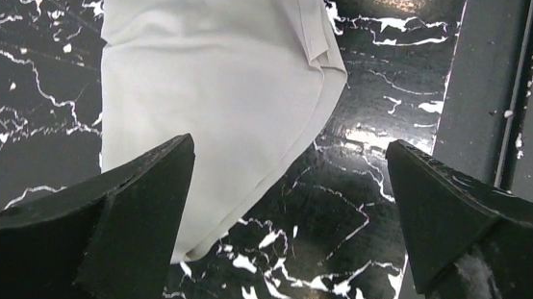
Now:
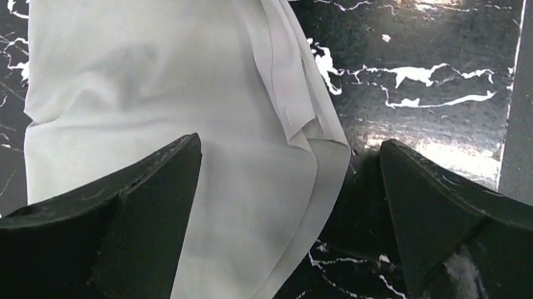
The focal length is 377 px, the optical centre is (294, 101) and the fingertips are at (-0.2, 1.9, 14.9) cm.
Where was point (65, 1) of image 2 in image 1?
out of view
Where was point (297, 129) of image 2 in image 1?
[315, 56]
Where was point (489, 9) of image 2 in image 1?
out of view
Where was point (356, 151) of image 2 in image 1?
[350, 73]
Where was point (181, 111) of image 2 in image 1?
[228, 40]
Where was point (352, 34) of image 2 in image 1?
out of view
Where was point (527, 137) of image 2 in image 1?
[468, 73]
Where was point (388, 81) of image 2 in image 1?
[375, 27]
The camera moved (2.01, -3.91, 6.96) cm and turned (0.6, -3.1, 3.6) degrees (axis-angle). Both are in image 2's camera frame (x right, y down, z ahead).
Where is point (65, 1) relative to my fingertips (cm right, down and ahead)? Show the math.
Match in image 1: out of view, so can't triangulate
Depth by eye ≈ 20.9 cm
Right of the camera ≈ -12.9 cm
Down from the camera ≈ -5.6 cm
From the fingertips = (right, down, depth) - fingertips = (-12.9, -5.6, 20.9) - (-0.2, 1.9, 14.9) = (-12.7, -7.5, 6.0) cm
Between the fingers? no
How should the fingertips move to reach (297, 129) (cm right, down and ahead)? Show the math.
Match in image 1: (315, 56)
Lens distortion: small
With the camera's turn undone = (315, 56) rotated by (-0.6, 3.1, -3.6) degrees = (333, 58)
Parallax in y = 58 - 129 = -71 px
Pixels from centre = 58 - 101 = -43 px
Depth = (focal length * move down - pixels from centre * move ahead) / parallax = (377 * (-3.91) - (-43) * 6.96) / (-71) = (-1474.07 - (-299.28)) / (-71) = -1174.79 / (-71) = 16.5 cm
Right of the camera = (x - centre x) * depth / focal length = (297 - 294) * 16.5 / 377 = 0.1 cm
Down from the camera = (y - centre y) * depth / focal length = (129 - 101) * 16.5 / 377 = 1.2 cm
From the fingertips = (right, down, depth) - fingertips = (0.1, 1.2, 16.5) - (-0.2, 1.9, 14.9) = (0.3, -0.7, 1.6) cm
Between the fingers? no
